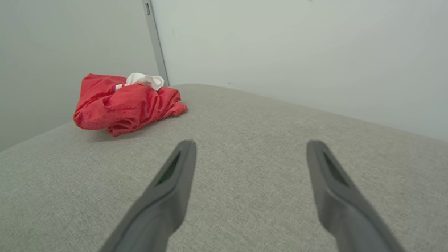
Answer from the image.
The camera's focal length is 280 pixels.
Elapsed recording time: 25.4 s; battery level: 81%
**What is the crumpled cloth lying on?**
A grey surface

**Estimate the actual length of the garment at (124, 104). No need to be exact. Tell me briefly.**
I'd say 0.16m.

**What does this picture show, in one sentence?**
Two dark gripper fingers reach into view over a grey surface, with a crumpled red and white cloth lying toward the back left near pale walls.

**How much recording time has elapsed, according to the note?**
25.4 s

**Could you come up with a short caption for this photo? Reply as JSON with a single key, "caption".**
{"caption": "A crumpled bundle of red and white fabric on a plain grey surface"}

